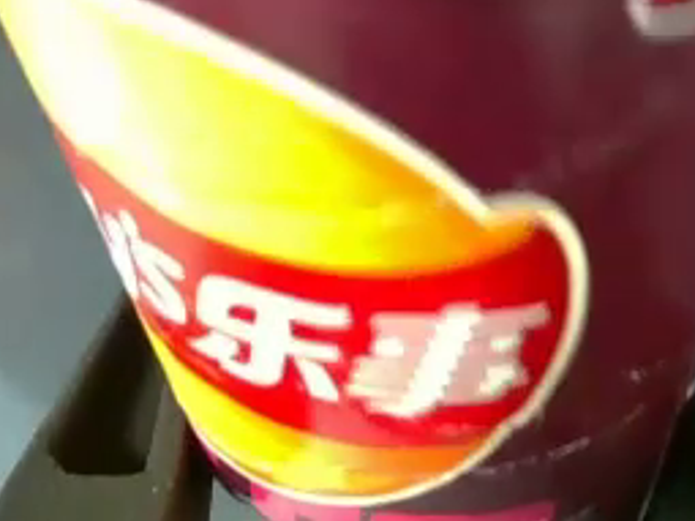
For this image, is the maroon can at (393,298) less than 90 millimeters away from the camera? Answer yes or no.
Yes

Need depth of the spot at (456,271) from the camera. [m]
Around 0.054 meters

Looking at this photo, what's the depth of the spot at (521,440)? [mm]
Around 70 millimeters

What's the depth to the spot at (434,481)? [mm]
Around 73 millimeters

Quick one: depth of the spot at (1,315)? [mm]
Around 259 millimeters

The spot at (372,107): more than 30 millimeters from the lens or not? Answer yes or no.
Yes

